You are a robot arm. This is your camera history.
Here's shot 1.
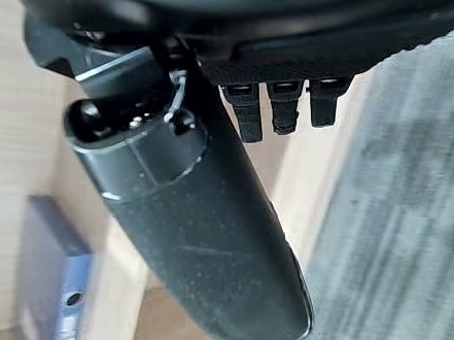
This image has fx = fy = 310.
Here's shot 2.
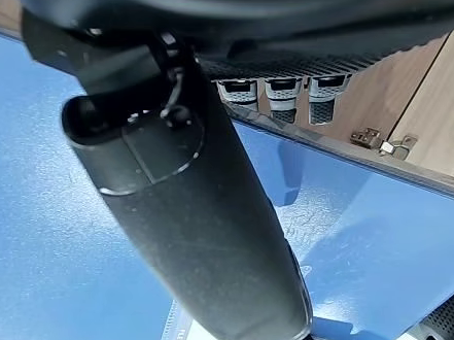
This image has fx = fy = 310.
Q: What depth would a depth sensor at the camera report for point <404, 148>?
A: 46.2 centimetres
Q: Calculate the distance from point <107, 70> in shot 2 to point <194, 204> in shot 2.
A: 2.8 centimetres
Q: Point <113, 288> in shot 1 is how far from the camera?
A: 43.7 centimetres
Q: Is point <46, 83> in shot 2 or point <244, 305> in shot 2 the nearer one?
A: point <244, 305> in shot 2
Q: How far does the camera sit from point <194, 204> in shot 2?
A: 6.1 centimetres
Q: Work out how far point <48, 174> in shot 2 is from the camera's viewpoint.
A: 12.0 centimetres
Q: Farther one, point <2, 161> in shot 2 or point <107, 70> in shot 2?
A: point <2, 161> in shot 2
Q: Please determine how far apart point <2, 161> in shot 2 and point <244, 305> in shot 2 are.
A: 10.0 centimetres
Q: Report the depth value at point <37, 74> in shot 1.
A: 53.3 centimetres
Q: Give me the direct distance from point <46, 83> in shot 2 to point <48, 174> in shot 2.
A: 3.6 centimetres
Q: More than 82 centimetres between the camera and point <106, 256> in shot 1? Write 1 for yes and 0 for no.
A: 0
